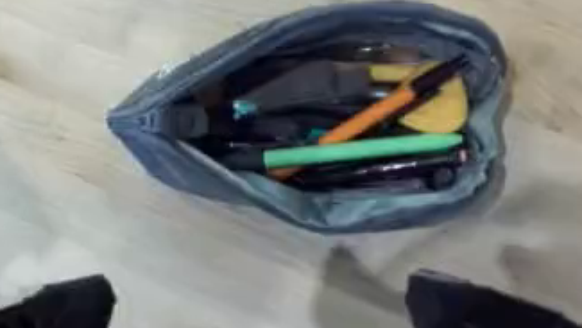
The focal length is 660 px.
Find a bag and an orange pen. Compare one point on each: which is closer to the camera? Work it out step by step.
Bag: pixel (423, 27), depth ~ 32.3 cm
Orange pen: pixel (416, 90), depth ~ 36.1 cm
Comparison: 32.3 < 36.1
Closer to the camera: bag
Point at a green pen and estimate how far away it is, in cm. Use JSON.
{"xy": [360, 149], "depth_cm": 37.2}
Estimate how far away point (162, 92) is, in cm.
35.6
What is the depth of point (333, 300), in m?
0.423
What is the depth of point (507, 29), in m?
0.385
